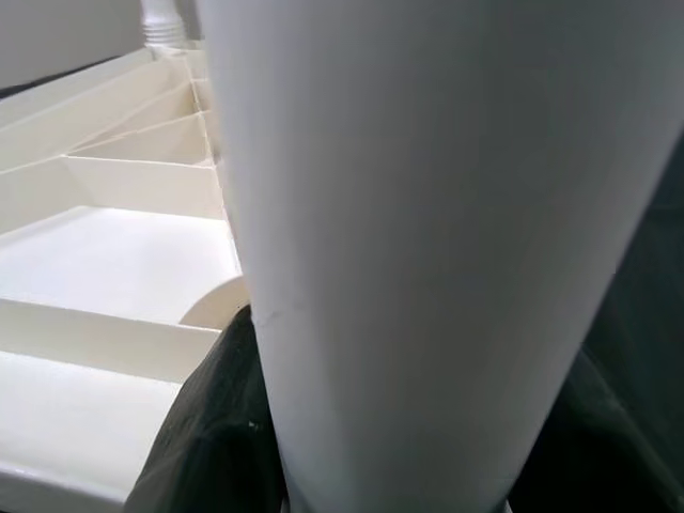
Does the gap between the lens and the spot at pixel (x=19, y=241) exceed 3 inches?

Yes

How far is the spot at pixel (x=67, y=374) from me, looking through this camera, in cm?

About 13 centimeters

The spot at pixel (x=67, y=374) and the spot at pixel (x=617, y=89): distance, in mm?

About 151 millimeters

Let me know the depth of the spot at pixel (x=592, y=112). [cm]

About 4 centimeters

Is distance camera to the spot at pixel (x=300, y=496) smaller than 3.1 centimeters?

No

